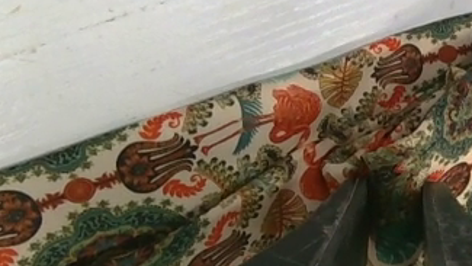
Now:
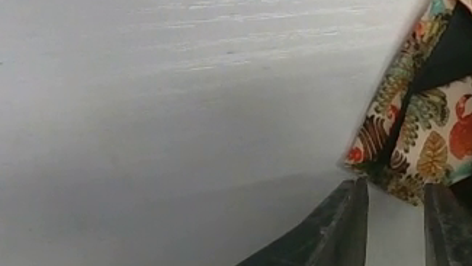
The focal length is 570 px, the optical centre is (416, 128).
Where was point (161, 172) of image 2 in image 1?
out of view
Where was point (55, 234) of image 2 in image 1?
out of view
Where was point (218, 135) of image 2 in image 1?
out of view
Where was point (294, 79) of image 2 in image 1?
out of view
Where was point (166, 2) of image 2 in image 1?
out of view
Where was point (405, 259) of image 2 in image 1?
out of view
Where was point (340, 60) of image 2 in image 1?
out of view
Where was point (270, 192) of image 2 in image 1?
out of view
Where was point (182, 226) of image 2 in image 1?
out of view
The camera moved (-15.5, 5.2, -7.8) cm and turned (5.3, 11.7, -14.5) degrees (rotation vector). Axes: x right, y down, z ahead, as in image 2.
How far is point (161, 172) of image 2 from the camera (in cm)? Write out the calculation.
In image 1: out of view, so can't triangulate
Estimated depth ≈ 12.4 cm
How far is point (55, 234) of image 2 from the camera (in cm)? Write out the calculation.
In image 1: out of view, so can't triangulate
Estimated depth ≈ 11.4 cm
